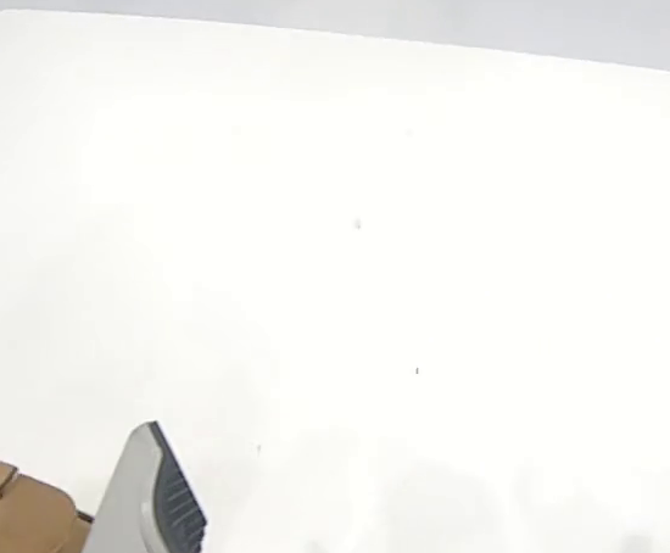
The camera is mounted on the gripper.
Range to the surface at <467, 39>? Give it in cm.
About 184.3 centimetres.
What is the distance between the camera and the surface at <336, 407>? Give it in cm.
Depth: 26.2 centimetres.
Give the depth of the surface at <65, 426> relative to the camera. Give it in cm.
It's 29.2 centimetres away.
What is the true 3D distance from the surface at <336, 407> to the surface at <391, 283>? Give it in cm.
Looks like 7.5 centimetres.
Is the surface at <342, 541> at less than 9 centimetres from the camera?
no
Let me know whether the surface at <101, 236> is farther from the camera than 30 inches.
no
